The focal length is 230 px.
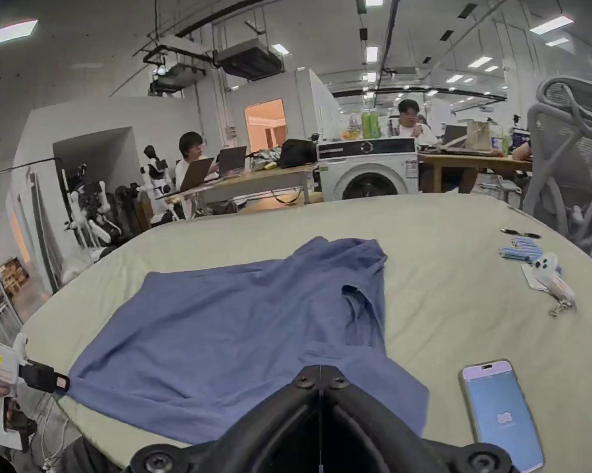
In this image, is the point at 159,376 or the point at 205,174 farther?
the point at 205,174

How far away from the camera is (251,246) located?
2.326 feet

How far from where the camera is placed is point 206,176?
161.3 cm

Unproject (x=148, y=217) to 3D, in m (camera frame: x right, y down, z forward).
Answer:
(-3.115, -0.473, 4.345)

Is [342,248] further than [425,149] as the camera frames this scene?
No

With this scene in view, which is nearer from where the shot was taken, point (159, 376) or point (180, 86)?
point (159, 376)

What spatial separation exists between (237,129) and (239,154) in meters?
5.22

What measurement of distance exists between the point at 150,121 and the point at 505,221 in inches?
244.97

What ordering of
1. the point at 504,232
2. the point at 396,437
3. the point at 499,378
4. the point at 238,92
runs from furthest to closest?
the point at 238,92 > the point at 504,232 > the point at 499,378 > the point at 396,437

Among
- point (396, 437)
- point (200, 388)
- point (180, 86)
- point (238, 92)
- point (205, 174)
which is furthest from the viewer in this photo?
point (238, 92)

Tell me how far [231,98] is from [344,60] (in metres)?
3.92

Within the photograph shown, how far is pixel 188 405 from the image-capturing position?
21.8 cm

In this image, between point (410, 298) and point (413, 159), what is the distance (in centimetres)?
113.0

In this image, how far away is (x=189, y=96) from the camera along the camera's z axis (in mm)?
5373

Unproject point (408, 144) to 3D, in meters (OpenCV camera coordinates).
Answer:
(0.629, -0.549, 1.187)

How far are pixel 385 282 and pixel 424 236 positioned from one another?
24.8 centimetres

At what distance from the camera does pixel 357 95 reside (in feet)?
23.00

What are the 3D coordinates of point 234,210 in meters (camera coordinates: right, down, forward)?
(-0.535, -0.235, 1.985)

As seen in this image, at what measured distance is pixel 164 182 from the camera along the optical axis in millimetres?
3594

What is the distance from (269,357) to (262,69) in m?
6.49

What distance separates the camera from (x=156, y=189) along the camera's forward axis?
3.52 metres

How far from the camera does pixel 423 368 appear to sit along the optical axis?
0.22 meters

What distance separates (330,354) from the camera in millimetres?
260
